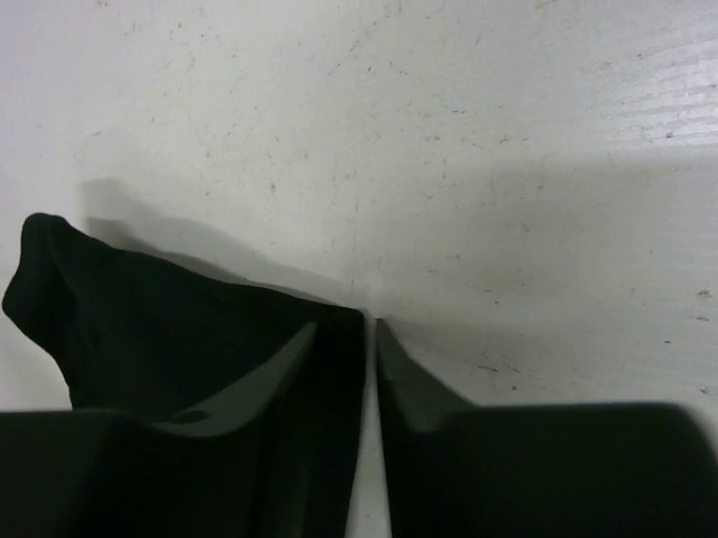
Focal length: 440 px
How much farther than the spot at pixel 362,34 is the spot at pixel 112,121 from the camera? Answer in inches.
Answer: 3.6
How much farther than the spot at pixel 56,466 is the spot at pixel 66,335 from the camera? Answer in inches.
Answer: 8.5
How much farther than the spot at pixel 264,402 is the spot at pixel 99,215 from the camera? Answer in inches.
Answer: 6.9
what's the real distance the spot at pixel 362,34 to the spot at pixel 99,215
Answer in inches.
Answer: 7.8
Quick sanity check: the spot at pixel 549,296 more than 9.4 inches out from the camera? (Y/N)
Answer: N
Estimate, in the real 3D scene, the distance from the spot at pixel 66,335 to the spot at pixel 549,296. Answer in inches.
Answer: 10.0
